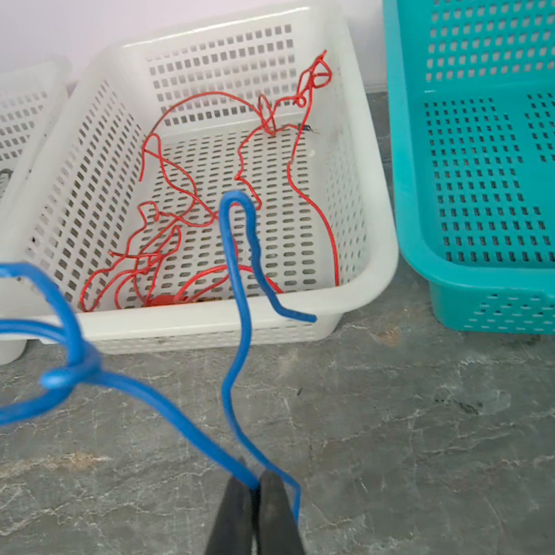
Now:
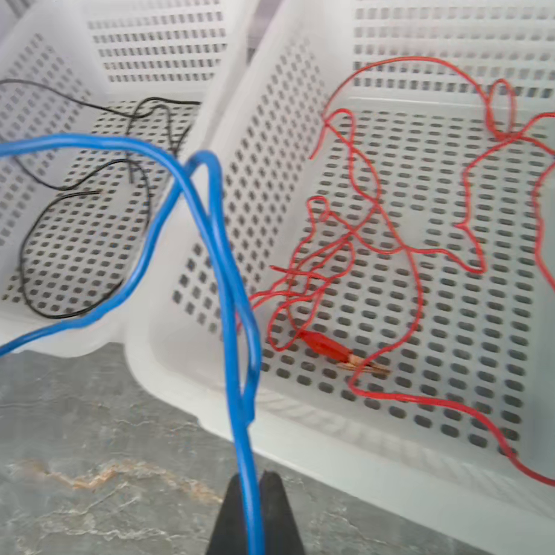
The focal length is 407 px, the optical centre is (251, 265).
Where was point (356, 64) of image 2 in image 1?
[163, 109]
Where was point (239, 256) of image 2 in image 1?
[80, 250]
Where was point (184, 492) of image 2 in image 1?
[63, 468]
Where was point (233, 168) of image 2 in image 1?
[60, 181]
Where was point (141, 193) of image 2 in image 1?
out of view
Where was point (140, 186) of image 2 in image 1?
out of view
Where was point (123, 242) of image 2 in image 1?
out of view
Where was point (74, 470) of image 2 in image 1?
out of view
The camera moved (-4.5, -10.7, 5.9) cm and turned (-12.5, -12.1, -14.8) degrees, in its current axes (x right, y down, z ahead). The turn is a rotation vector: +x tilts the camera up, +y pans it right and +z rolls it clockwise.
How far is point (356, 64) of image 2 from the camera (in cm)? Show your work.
Match in image 1: (163, 109)
Lens distortion: small, but non-square pixels can throw off triangulation
Depth ≈ 38.4 cm
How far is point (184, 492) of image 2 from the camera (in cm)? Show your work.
Match in image 1: (63, 468)
Lens distortion: small, but non-square pixels can throw off triangulation
Depth ≈ 27.7 cm
